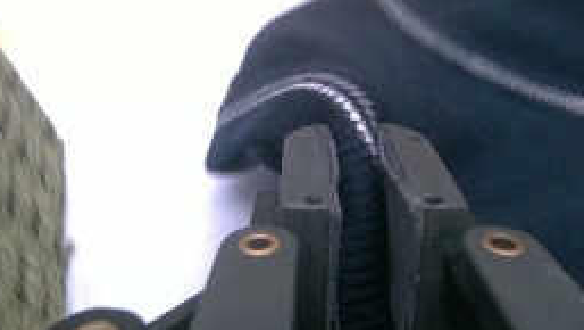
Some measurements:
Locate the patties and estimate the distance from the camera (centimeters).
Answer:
Patties not visible.
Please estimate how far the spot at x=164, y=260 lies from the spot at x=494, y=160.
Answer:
12.2 cm.
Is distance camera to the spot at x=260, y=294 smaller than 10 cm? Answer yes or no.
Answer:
Yes.
